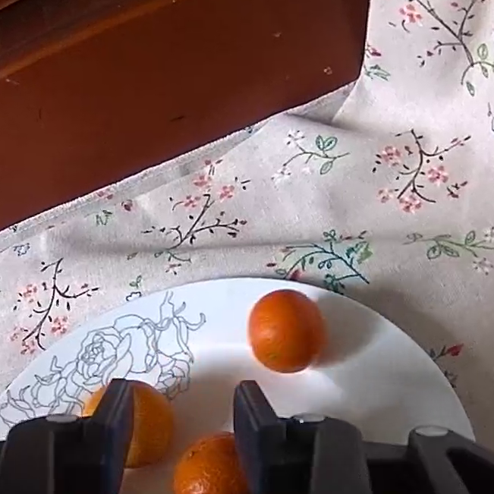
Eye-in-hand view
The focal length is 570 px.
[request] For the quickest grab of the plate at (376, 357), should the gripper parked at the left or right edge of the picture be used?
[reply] right
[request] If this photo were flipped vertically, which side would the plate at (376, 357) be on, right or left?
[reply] right
